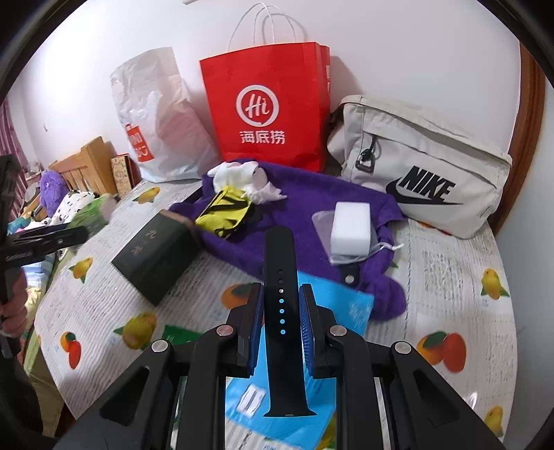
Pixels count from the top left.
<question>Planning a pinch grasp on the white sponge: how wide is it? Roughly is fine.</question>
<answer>It measures about 2 inches.</answer>
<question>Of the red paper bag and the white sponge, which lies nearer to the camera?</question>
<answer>That would be the white sponge.</answer>
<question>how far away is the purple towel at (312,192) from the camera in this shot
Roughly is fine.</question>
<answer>Depth: 15 inches.</answer>
